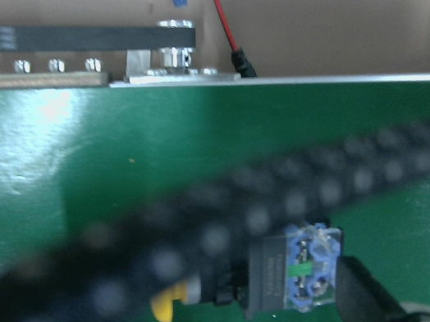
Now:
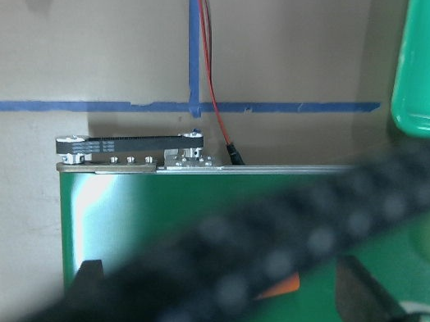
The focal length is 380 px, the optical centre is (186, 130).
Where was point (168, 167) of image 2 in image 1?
[133, 79]
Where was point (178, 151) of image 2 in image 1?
[151, 55]
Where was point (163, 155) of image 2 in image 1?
[125, 62]
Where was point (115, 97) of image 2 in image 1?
out of view
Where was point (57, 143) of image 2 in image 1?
out of view
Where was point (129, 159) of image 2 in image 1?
[53, 64]
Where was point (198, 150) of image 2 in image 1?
[187, 52]
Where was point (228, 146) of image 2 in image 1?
[234, 54]
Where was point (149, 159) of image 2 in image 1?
[94, 64]
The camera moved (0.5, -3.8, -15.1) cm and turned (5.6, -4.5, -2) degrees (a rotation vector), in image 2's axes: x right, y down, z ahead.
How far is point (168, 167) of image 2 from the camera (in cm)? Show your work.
Same point in image 1: (133, 79)
Lens distortion: small
Without the rotation = (133, 79) rotated by (-5.6, 4.5, 2) degrees = (165, 115)
Shift in y = 115 − 167 = -52 px
Pixels from centre = 115 − 130 = -15 px
Depth = (focal length × move down − pixels from centre × move ahead) / shift = (380 × (-3.8) − (-15) × (-15.1)) / (-52) = (-1444 − 226.5) / (-52) = -1670.5 / (-52) = 32.1 cm
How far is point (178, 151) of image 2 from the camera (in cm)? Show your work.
Same point in image 1: (151, 55)
Lens distortion: small
Without the rotation = (151, 55) rotated by (-5.6, 4.5, 2) degrees = (183, 93)
Shift in y = 93 − 151 = -58 px
Pixels from centre = 93 − 130 = -37 px
Depth = (focal length × move down − pixels from centre × move ahead) / shift = (380 × (-3.8) − (-37) × (-15.1)) / (-58) = (-1444 − 558.7) / (-58) = -2002.7 / (-58) = 34.5 cm
